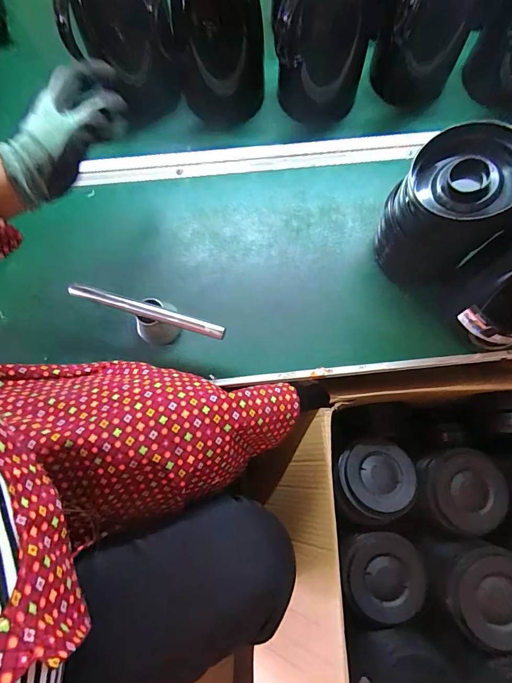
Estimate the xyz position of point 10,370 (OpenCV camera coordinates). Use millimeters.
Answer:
(-286, 36, 439)

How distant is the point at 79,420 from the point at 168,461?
9.9cm

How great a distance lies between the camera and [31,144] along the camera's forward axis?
375mm

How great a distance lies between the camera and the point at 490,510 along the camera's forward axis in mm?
518

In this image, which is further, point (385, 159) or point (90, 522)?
point (385, 159)

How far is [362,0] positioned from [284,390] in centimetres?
52.7

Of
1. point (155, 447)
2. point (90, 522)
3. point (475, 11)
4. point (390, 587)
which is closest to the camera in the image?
point (155, 447)

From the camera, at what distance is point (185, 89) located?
0.628 m

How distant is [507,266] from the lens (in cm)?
41.6

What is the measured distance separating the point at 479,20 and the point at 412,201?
350 mm

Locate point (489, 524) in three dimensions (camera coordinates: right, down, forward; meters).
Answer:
(0.345, 0.272, 0.514)

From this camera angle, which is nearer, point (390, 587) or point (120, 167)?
point (390, 587)

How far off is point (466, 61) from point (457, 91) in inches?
1.52

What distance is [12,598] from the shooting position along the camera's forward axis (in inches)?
8.63

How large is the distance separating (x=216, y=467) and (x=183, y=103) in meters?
0.589

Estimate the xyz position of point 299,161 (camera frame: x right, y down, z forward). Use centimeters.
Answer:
(6.9, -28.0, 60.0)

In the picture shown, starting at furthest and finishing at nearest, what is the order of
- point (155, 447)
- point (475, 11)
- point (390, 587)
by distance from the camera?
1. point (475, 11)
2. point (390, 587)
3. point (155, 447)

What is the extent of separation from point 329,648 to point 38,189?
63.2 cm

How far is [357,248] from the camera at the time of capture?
558mm

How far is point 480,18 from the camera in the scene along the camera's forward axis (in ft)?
1.869

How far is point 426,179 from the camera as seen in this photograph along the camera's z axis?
44.5 cm

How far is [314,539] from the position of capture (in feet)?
1.637

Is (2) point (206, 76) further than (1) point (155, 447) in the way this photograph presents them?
Yes
